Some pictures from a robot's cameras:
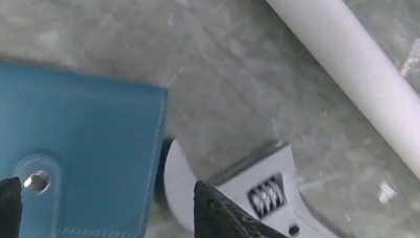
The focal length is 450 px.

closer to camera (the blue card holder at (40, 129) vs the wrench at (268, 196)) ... blue card holder
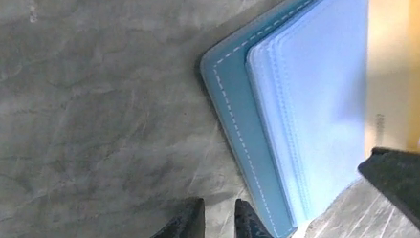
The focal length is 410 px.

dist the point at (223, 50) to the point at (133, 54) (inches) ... 1.1
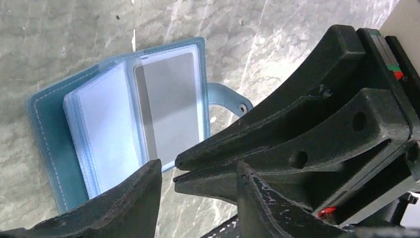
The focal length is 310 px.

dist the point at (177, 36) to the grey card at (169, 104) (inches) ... 2.1
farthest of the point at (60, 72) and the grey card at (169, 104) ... grey card at (169, 104)
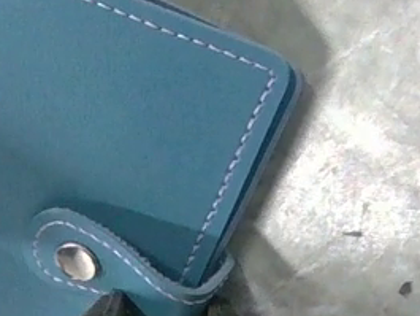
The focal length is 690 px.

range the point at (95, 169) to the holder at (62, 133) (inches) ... 0.4
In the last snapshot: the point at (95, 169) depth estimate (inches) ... 5.5
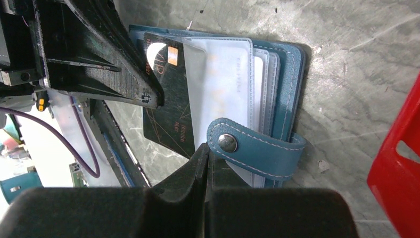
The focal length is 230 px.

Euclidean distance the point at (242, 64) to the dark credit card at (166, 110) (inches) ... 3.3
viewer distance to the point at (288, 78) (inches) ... 4.0
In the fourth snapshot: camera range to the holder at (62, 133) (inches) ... 5.4
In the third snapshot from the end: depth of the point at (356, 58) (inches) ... 5.4
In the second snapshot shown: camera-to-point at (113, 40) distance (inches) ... 4.2
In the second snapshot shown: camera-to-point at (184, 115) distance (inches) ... 5.1
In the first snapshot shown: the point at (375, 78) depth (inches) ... 9.3
